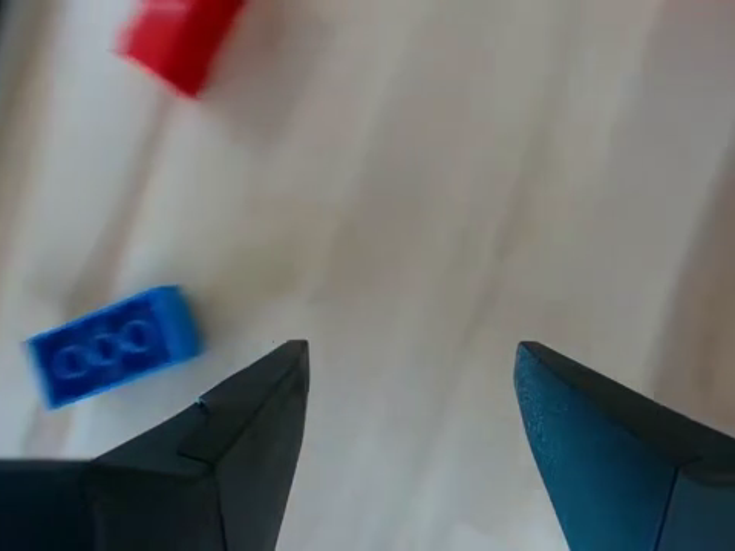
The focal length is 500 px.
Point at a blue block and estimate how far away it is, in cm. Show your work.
Position in the image: (112, 345)
Endpoints: (38, 374), (194, 315)
Apparent size = sqrt((194 - 38)^2 + (374 - 315)^2) = 167 px
Actual size ≈ 6.7 cm
Depth = focal length * actual size / apparent size = 500 * 6.7 / 167 = 20.1 cm
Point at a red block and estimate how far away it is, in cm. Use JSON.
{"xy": [181, 35], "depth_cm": 18.9}
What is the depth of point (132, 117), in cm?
21.8
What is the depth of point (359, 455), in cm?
20.8
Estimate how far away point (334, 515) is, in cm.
21.0
